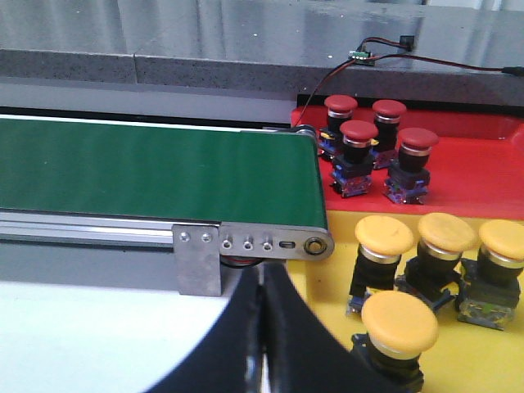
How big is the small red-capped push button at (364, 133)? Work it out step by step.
Actual size ≈ 3.4 cm
Edges: (343, 133), (377, 133)
Apparent size = 377 - 343 = 34 px
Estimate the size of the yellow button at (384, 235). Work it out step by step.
Actual size ≈ 3.7 cm
Edges: (355, 235), (412, 235)
Apparent size = 412 - 355 = 57 px
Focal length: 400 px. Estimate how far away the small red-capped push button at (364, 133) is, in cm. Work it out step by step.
Distance from the camera = focal length * actual size / apparent size = 400 * 3.4 / 34 = 40.0 cm
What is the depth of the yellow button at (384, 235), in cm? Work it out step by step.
Distance from the camera = focal length * actual size / apparent size = 400 * 3.7 / 57 = 26.0 cm
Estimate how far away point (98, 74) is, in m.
0.546
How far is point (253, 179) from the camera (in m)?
0.336
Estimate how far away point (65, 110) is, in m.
0.602
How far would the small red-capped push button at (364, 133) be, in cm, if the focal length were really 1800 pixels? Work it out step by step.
Distance from the camera = focal length * actual size / apparent size = 1800 * 3.4 / 34 = 180.0 cm
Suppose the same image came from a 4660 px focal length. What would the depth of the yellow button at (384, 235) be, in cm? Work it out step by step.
Distance from the camera = focal length * actual size / apparent size = 4660 * 3.7 / 57 = 302.5 cm
